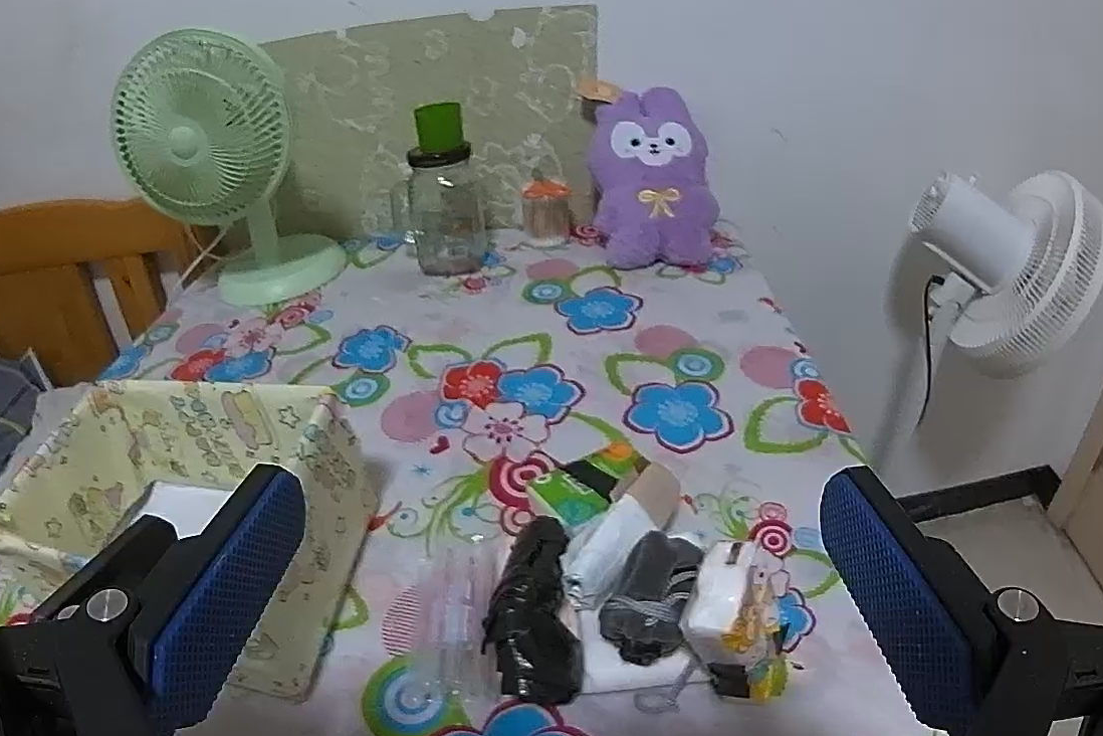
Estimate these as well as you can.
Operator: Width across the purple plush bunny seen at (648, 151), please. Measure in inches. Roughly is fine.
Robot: about 5 in
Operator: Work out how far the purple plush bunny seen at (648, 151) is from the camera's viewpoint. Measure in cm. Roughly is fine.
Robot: about 67 cm
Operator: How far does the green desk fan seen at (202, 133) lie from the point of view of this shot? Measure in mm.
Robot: about 519 mm
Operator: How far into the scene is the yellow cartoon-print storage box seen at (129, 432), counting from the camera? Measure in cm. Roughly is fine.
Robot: about 35 cm
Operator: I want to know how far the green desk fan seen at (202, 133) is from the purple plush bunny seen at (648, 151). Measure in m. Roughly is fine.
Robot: about 0.47 m
